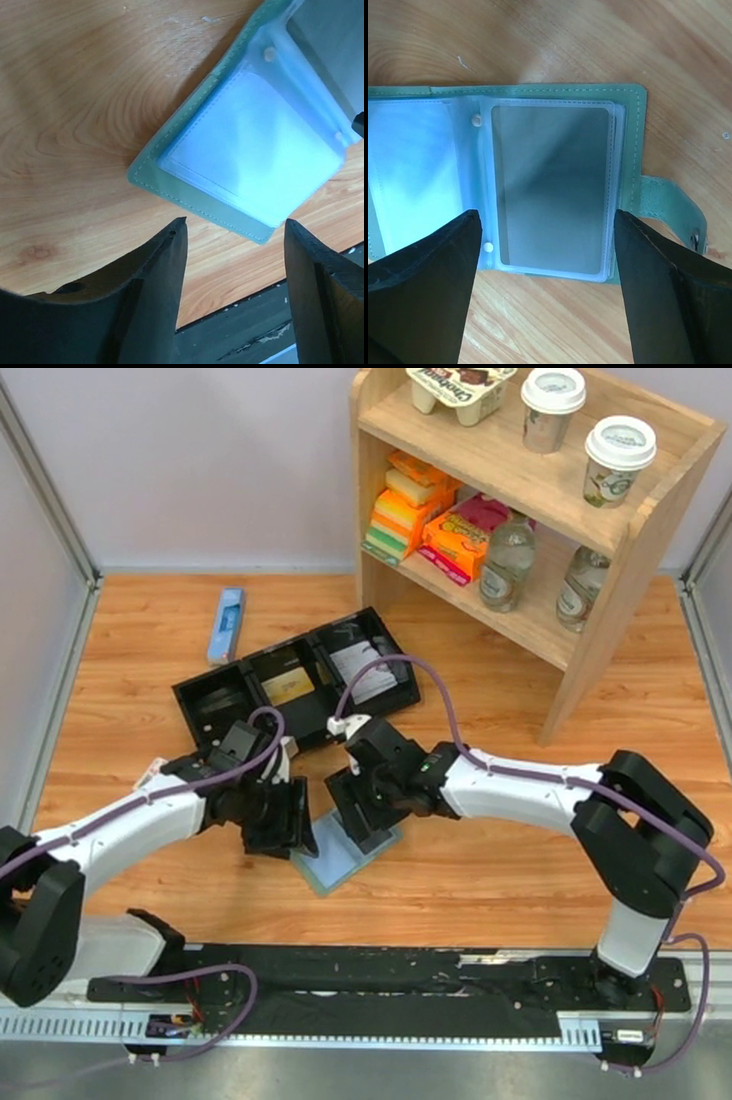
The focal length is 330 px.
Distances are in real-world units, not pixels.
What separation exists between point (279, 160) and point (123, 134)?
76mm

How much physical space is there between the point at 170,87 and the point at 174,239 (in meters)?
0.061

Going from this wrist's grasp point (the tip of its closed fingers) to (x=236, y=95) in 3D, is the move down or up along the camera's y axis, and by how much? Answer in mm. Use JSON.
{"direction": "up", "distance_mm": 55}

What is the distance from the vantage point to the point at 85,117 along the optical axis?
132mm

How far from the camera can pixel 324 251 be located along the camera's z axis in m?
0.097

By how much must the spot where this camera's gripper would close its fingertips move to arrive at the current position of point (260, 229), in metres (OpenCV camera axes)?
(0.023, 0.010, 0.045)

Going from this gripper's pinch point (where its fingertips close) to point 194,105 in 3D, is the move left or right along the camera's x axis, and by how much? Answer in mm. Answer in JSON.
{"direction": "left", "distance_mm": 18}

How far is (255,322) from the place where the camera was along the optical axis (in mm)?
270

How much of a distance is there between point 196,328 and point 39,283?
0.124 metres

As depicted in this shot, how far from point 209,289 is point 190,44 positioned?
0.162m

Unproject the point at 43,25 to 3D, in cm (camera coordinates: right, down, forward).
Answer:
(-4.3, -4.9, 11.1)

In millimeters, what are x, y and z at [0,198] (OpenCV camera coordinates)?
(-70, 6, 141)

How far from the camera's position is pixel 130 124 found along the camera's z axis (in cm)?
13.9

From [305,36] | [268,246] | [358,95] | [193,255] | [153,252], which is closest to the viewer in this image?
[153,252]

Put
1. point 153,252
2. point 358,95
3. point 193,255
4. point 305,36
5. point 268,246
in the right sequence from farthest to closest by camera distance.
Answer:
point 268,246
point 193,255
point 358,95
point 305,36
point 153,252

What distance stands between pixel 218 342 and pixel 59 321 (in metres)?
0.251

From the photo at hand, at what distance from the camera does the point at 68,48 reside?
116 mm

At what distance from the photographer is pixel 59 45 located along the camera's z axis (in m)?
0.115

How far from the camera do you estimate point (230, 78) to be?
0.424 feet

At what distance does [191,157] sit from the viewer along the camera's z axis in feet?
0.481

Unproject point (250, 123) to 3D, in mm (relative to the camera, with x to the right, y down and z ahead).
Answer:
(31, -26, 144)

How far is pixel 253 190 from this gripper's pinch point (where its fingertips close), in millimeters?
31

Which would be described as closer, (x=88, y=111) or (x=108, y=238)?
(x=88, y=111)

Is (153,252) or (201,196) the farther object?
(201,196)

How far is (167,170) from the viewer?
0.148 metres

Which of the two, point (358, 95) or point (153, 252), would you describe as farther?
point (358, 95)
